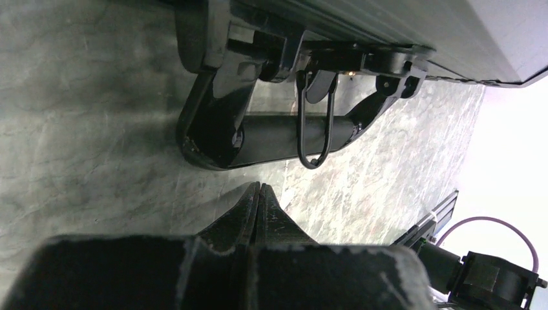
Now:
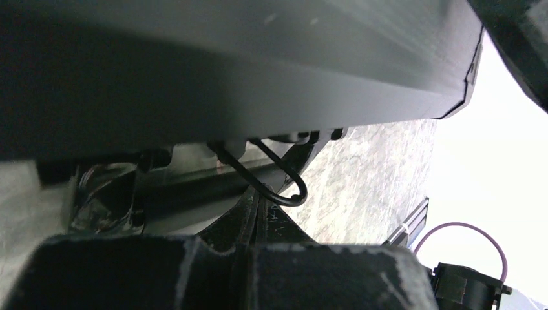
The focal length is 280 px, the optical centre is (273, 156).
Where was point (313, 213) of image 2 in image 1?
[361, 179]
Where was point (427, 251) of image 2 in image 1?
[450, 244]
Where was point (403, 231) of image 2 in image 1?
[431, 219]
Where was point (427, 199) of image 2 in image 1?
[456, 192]
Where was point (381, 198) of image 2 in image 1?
[418, 180]
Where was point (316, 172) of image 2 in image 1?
[369, 137]
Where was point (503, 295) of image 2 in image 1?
[538, 288]
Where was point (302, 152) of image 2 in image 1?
[374, 105]
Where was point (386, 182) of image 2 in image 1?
[425, 164]
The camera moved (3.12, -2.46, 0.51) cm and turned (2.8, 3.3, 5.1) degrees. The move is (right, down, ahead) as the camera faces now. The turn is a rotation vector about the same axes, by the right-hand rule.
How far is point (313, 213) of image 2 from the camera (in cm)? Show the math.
In image 1: (361, 179)
Lens distortion: small
With the camera's turn undone = (361, 179) rotated by (-2.8, -3.3, -5.1) degrees = (346, 185)
Parallax in x = 346 - 313 = 33 px
Pixels from centre = 346 - 273 = 73 px
Depth = (focal length * move right - pixels from centre * move ahead) / parallax = (280 * 3.12 - 73 * 0.51) / 33 = (873.6 - 37.23) / 33 = 836.37 / 33 = 25.3 cm
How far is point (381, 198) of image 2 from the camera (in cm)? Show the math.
In image 1: (418, 180)
Lens distortion: small
With the camera's turn undone = (418, 180) rotated by (-2.8, -3.3, -5.1) degrees = (401, 181)
Parallax in x = 401 - 381 = 20 px
Pixels from centre = 401 - 273 = 128 px
Depth = (focal length * move right - pixels from centre * move ahead) / parallax = (280 * 3.12 - 128 * 0.51) / 20 = (873.6 - 65.28) / 20 = 808.32 / 20 = 40.4 cm
